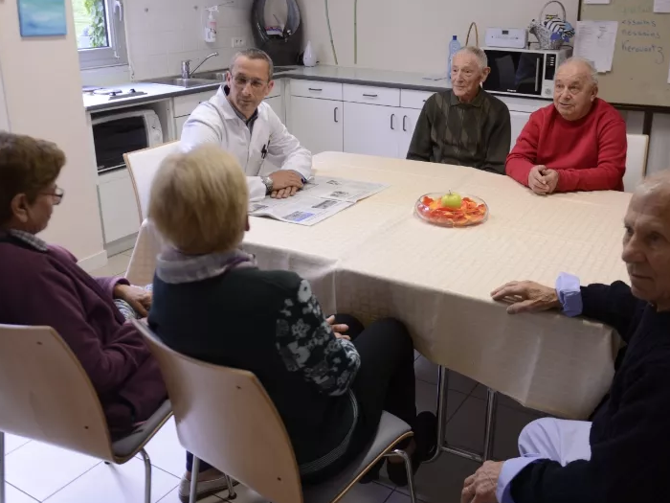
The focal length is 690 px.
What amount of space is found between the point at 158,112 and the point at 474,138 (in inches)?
81.0

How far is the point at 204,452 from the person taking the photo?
1.57 metres

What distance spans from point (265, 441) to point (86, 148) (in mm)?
2828

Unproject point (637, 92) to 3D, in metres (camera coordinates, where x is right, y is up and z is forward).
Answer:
(1.93, 1.01, 4.23)

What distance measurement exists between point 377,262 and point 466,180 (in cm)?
100

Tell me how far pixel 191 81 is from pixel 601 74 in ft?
9.08

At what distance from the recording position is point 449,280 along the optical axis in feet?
5.98

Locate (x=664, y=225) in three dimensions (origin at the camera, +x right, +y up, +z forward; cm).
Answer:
(58, 5, 117)

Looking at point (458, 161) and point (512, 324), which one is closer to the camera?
point (512, 324)

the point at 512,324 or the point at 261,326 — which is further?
the point at 512,324

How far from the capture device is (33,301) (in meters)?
1.58

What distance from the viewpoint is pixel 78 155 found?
3736 mm

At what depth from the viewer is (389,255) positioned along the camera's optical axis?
200 cm

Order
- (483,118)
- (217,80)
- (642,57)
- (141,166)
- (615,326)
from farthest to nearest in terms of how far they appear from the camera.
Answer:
(217,80) > (642,57) > (483,118) > (141,166) > (615,326)

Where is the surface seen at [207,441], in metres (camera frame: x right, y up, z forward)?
(-0.27, -0.41, 1.52)

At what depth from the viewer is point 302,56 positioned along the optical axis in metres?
5.85

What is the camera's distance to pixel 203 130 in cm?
278

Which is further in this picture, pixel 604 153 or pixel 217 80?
pixel 217 80

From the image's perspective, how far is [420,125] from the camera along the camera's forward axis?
340 cm

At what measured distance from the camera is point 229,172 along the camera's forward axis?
142 cm

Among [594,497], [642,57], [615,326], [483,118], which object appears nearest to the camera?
[594,497]

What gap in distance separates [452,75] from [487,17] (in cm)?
198

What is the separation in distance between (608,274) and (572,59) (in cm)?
129
